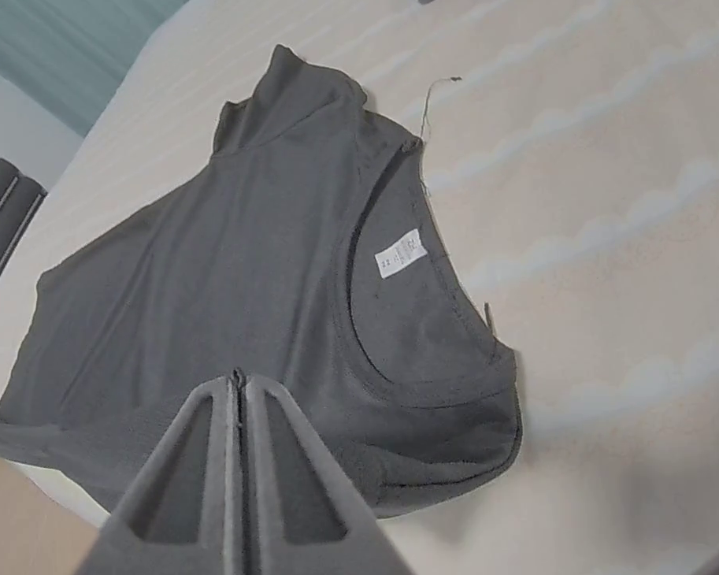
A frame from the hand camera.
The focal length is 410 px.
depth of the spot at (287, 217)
33.0 centimetres.
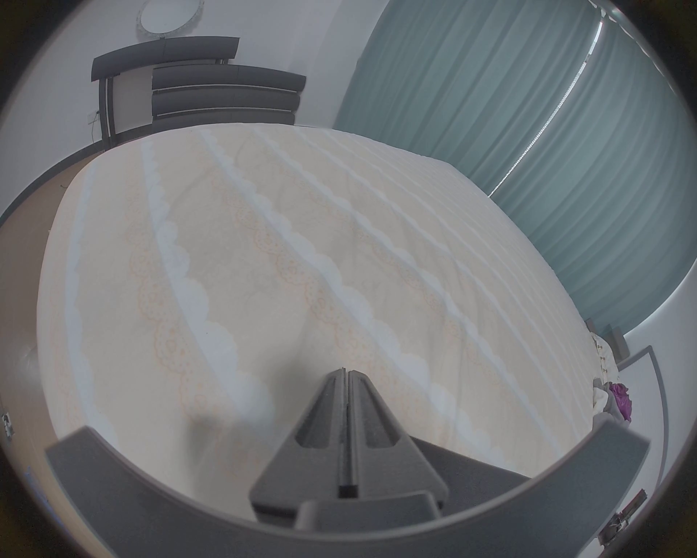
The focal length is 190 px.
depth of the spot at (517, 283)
28.2 centimetres.
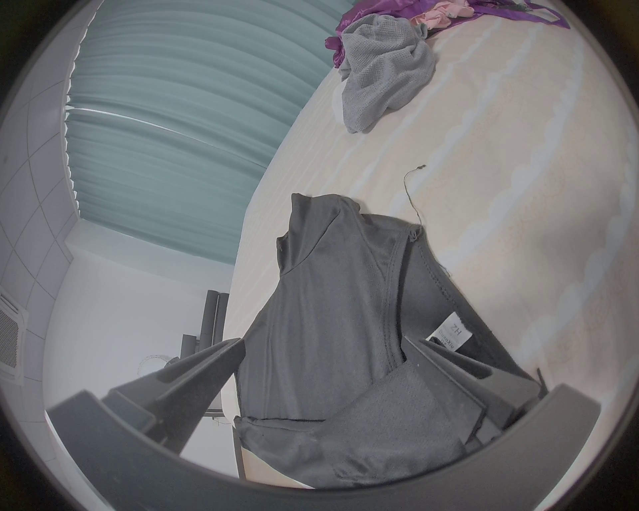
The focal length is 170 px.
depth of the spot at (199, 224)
172.3 centimetres.
